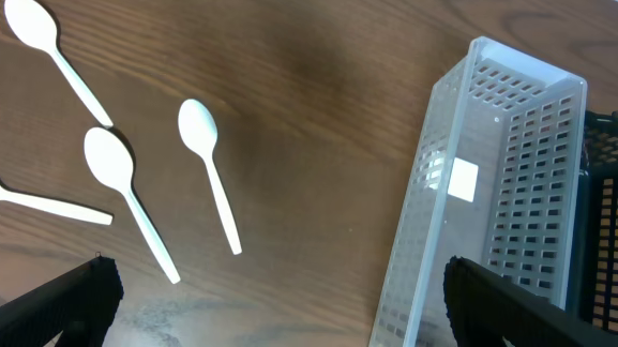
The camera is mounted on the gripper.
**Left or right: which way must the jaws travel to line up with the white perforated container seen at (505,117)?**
Right for the white perforated container seen at (505,117).

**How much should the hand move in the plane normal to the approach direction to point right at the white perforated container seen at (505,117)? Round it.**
The gripper should go 28 centimetres right and 7 centimetres down.

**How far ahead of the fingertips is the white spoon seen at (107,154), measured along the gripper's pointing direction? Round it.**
Close to 24 centimetres.

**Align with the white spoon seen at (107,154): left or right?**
Left, I think.

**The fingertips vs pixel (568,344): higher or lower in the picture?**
In the picture, the fingertips appear higher than pixel (568,344).

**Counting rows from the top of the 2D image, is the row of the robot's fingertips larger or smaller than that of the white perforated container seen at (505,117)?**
The row number is larger for the robot's fingertips.

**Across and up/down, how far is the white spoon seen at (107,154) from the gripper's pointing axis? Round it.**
The alignment correction needed for the white spoon seen at (107,154) in the gripper frame is 17 centimetres left and 8 centimetres down.

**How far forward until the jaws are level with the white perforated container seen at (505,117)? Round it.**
Roughly 33 centimetres ahead of the tips.

